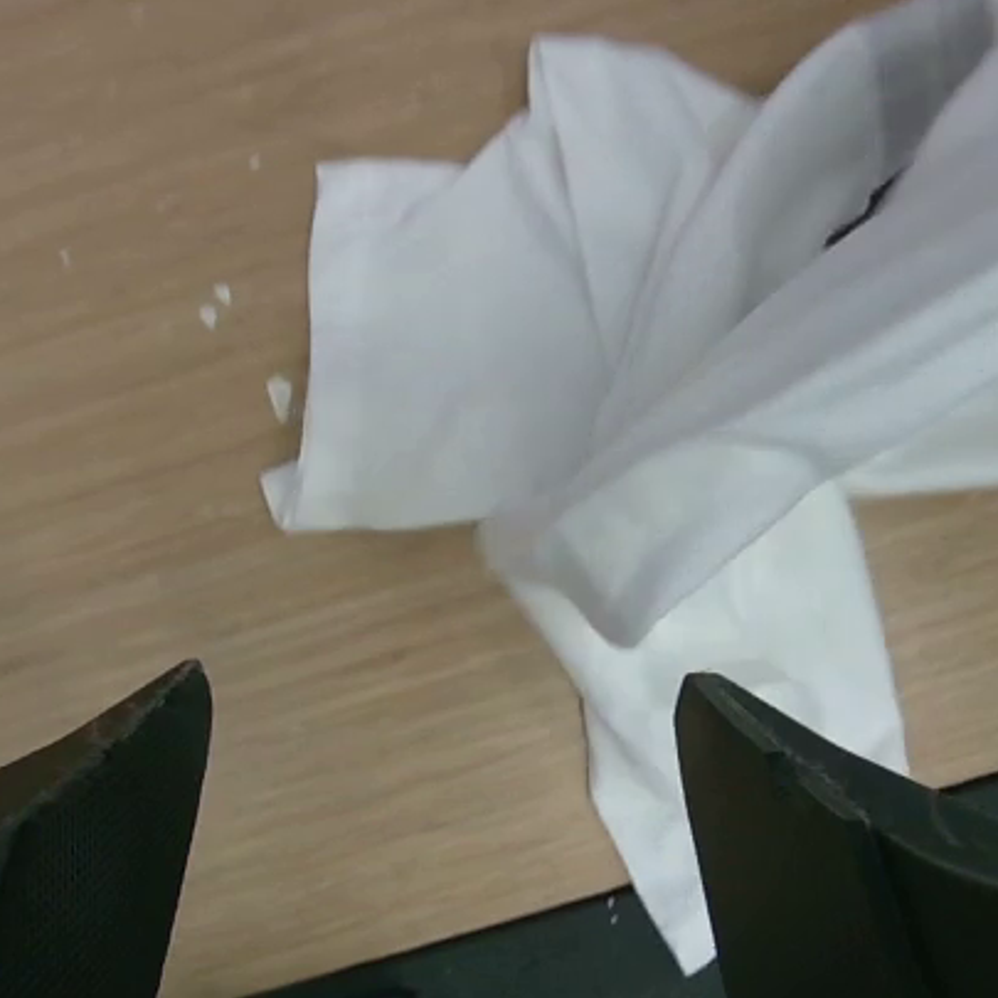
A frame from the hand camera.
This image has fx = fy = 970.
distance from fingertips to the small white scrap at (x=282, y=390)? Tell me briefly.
I estimate 250 millimetres.
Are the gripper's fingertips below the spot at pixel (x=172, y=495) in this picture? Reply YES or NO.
YES.
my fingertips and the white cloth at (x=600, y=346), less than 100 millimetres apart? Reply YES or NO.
NO
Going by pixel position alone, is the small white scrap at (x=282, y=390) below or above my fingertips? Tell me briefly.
In the image, the small white scrap at (x=282, y=390) is above the fingertips.
